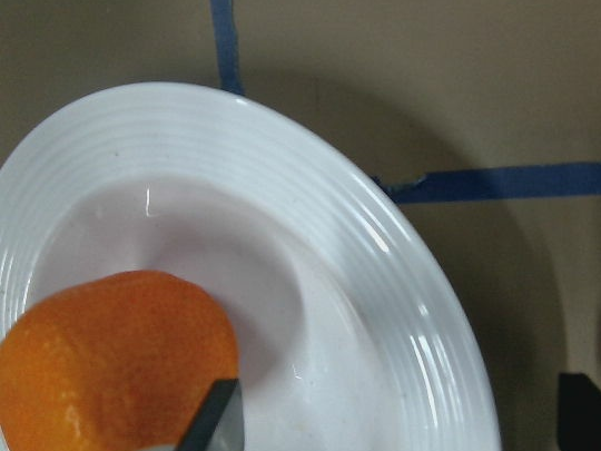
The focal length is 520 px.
Seen from the wrist camera, the white round plate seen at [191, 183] is offset from the fingertips by 68 millimeters to the left.
Seen from the wrist camera, the orange is offset from the fingertips by 84 millimeters to the left.
To point right at the orange, the image-frame shift for the gripper is up.
